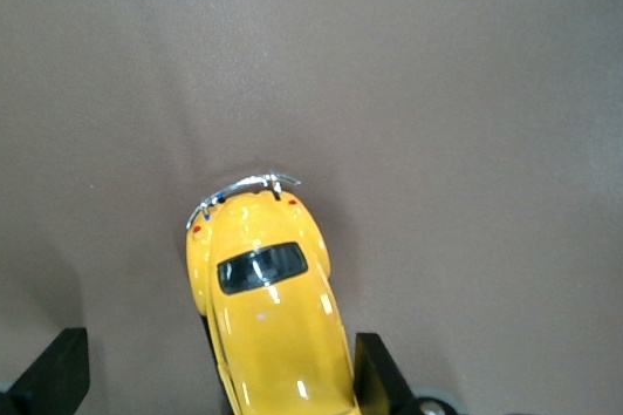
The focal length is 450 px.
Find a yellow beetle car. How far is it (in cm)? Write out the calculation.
Position in the image: (258, 262)
Edge pixels: (209, 335), (337, 306)
Span in the image = sqrt((337 - 209)**2 + (335 - 306)**2) = 131 px
Actual span ~ 4.1 cm
Distance from the camera = focal length * actual span / span in the image = 450 * 4.1 / 131 = 14.1 cm
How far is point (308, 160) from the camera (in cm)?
16.6
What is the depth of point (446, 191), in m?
0.171
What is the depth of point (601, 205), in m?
0.176
